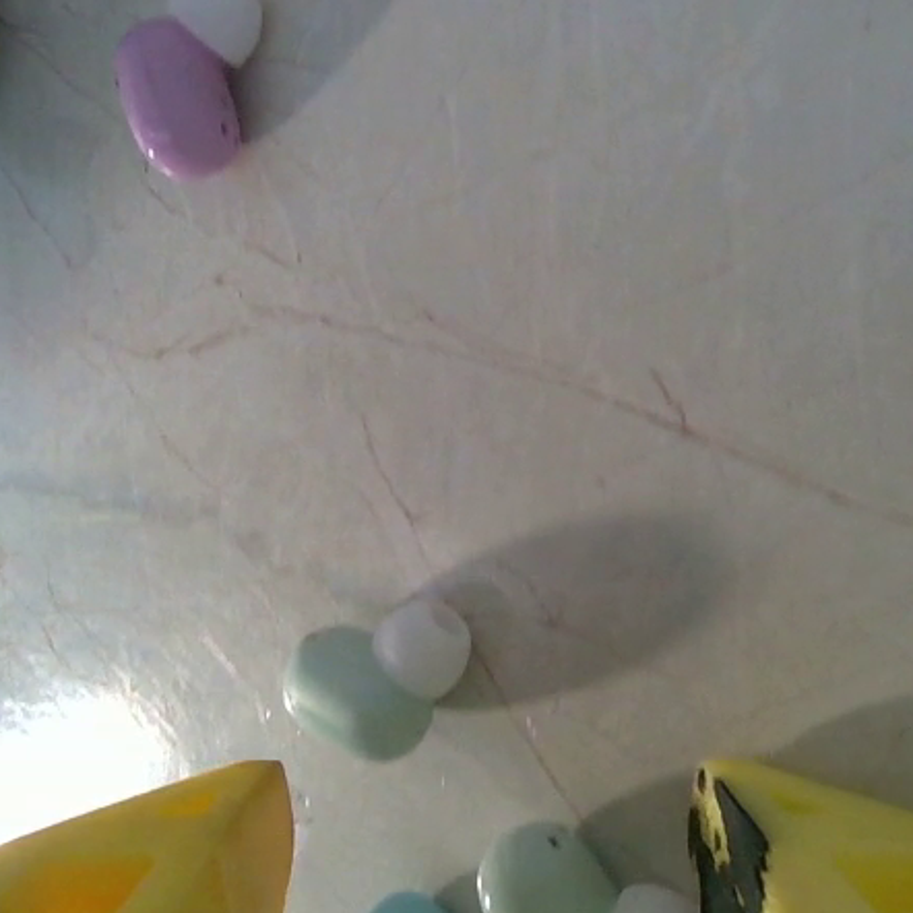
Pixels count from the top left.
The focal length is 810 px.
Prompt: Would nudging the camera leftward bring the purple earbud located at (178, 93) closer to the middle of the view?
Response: yes

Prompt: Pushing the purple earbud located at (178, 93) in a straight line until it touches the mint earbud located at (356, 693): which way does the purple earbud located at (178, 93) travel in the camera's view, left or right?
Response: right

